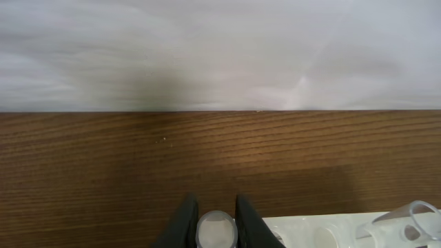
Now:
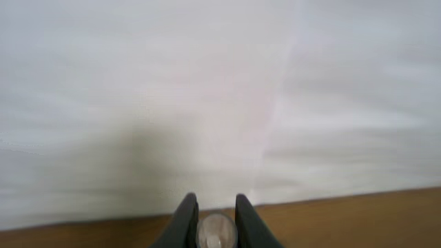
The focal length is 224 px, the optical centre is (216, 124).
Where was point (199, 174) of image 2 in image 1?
[206, 19]
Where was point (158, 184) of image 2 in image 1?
[115, 39]
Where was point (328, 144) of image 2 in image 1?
out of view
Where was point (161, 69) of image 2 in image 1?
out of view
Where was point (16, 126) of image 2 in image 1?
out of view
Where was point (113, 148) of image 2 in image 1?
out of view
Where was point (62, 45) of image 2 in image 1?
out of view
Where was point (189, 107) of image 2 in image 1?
out of view
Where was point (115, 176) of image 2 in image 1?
out of view
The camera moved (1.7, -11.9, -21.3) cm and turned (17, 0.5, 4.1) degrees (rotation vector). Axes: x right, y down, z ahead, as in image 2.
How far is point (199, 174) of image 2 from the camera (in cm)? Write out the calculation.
Same point in image 1: (206, 19)
Lens distortion: small
With the camera's turn undone = (206, 19) rotated by (-17, -0.5, -4.1) degrees = (200, 93)
Parallax in y = 93 - 174 = -81 px
Pixels from centre = 93 - 124 = -31 px
Depth = (focal length * move down - pixels from centre * move ahead) / parallax = (224 * (-11.9) - (-31) * (-21.3)) / (-81) = (-2665.6 - 660.3) / (-81) = -3325.9 / (-81) = 41.1 cm
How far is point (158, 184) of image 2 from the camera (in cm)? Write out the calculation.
Same point in image 1: (115, 39)
Lens distortion: small
With the camera's turn undone = (115, 39) rotated by (-17, -0.5, -4.1) degrees = (115, 116)
Parallax in y = 116 - 184 = -68 px
Pixels from centre = 116 - 124 = -8 px
Depth = (focal length * move down - pixels from centre * move ahead) / parallax = (224 * (-11.9) - (-8) * (-21.3)) / (-68) = (-2665.6 - 170.4) / (-68) = -2836 / (-68) = 41.7 cm
